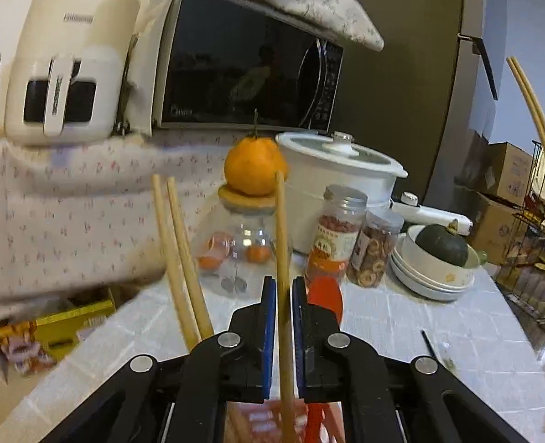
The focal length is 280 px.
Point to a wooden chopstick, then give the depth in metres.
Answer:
[282,247], 0.133 metres

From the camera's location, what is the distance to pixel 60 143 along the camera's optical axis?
0.35 metres

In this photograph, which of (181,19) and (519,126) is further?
(519,126)

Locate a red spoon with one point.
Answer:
(325, 293)

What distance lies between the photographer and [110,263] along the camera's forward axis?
457mm

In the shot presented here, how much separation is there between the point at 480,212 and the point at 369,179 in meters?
1.18

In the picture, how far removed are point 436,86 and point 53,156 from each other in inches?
34.81

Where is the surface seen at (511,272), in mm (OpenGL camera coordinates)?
(583, -129, -496)

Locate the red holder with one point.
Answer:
[259,434]

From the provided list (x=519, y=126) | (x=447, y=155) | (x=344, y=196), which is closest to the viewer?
(x=344, y=196)

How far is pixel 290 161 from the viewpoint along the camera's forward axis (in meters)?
0.43

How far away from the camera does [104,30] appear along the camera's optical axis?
320 millimetres

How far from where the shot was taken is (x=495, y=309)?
0.38 meters

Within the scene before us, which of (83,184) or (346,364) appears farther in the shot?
(83,184)

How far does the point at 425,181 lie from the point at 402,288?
0.41m

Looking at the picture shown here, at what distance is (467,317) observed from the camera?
0.36m

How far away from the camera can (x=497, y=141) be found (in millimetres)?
1198

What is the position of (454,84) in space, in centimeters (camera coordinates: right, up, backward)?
(48.1, 36.6, -56.6)

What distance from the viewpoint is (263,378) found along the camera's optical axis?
67mm

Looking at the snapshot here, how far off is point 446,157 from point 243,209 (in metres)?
0.61
